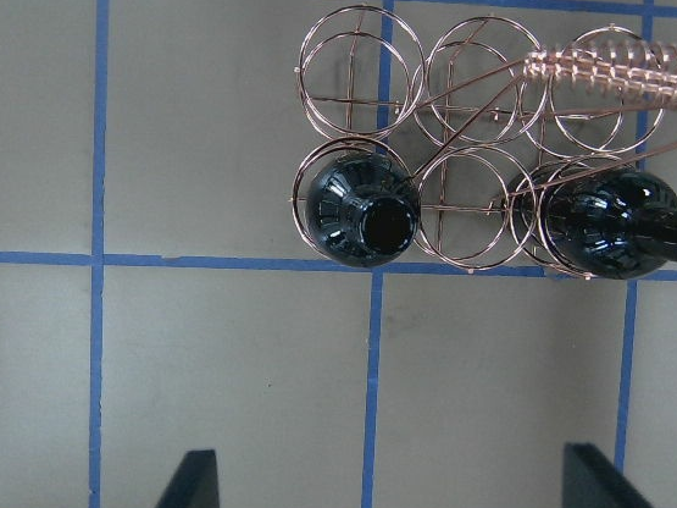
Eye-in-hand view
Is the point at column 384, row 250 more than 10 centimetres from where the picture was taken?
yes
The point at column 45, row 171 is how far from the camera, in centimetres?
Looks like 48.2 centimetres.
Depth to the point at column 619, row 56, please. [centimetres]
Close to 18.1 centimetres.
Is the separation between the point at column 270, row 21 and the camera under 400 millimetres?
no
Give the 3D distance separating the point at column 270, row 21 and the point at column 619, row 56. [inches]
Just about 14.2 inches.
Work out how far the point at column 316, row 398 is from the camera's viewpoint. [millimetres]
I'd estimate 508 millimetres.
